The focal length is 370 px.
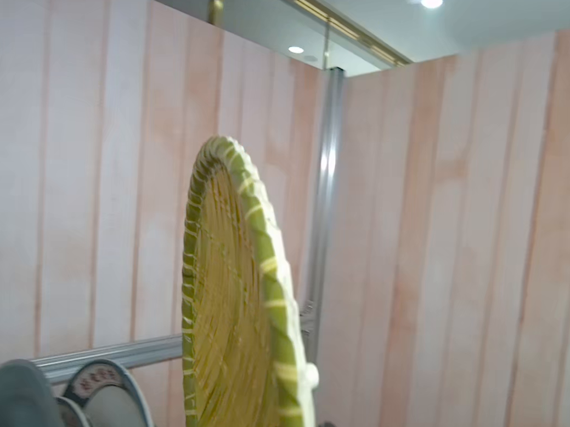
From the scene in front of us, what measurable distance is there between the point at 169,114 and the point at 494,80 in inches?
23.18

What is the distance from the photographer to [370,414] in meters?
0.794

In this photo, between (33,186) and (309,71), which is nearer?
(33,186)

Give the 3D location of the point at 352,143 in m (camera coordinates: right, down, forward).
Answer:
(0.164, -0.152, 0.886)

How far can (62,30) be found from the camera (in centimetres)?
58.2

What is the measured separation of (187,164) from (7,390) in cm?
44.9

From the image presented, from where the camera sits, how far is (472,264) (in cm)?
66.3

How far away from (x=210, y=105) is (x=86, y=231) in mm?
310

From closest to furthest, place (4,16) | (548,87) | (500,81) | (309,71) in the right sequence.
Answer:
(4,16) < (548,87) < (500,81) < (309,71)

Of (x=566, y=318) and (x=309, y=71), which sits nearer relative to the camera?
(x=566, y=318)

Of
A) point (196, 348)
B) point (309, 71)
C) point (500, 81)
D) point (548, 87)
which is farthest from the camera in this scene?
point (309, 71)

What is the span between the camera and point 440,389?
0.687 m

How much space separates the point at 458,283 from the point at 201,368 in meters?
0.609

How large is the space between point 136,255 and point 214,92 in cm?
32.2

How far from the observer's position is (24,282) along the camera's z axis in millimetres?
563

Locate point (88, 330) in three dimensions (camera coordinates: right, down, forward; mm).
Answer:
(-324, 184, 619)

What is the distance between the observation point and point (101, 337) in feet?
2.077

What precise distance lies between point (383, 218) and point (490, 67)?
33.4 centimetres

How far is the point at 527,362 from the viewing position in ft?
1.920

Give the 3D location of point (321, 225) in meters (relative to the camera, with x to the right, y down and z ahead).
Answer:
(0.092, 0.031, 0.906)

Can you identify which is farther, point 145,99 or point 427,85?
point 427,85

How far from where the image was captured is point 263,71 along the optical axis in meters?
0.803

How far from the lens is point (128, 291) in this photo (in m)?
0.659
